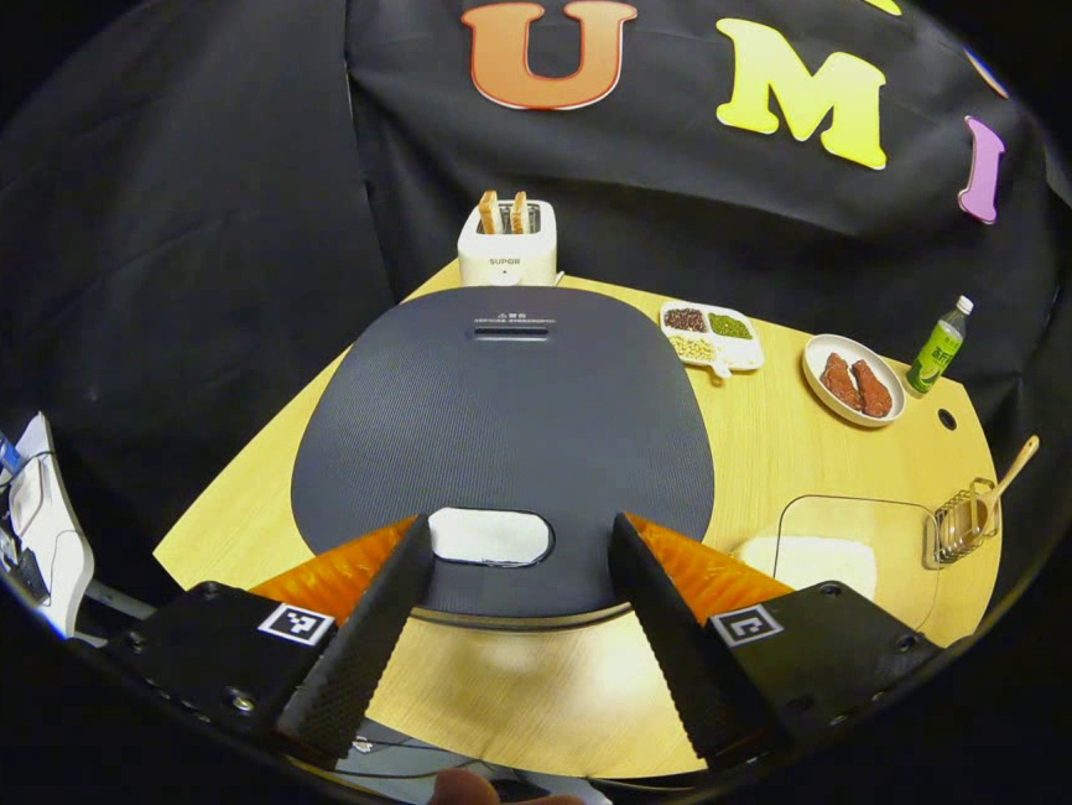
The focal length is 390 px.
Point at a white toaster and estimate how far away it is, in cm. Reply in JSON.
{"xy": [508, 240], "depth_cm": 41.4}
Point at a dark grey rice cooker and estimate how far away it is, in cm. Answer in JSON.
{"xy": [503, 420], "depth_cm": 19.2}
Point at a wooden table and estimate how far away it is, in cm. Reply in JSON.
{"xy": [796, 446], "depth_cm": 34.9}
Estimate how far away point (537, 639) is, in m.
0.219
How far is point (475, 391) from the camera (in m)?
0.206
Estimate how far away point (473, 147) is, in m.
0.626
